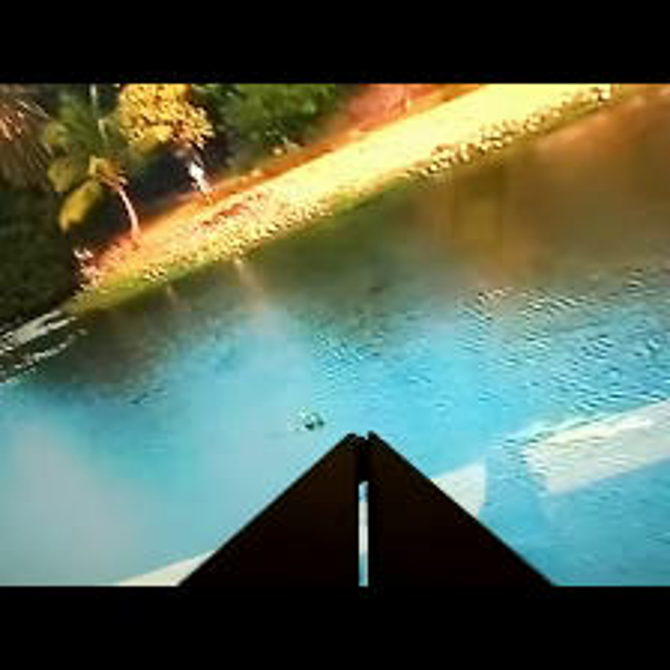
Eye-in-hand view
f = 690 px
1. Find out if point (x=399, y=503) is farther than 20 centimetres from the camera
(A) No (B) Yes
A
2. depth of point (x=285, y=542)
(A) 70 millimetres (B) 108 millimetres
B
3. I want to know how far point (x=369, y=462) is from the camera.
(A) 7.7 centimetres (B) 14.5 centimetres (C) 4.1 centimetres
B
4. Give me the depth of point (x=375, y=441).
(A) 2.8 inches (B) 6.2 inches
B
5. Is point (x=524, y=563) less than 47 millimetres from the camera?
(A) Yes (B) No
B
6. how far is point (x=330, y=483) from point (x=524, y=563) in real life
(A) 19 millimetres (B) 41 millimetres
B
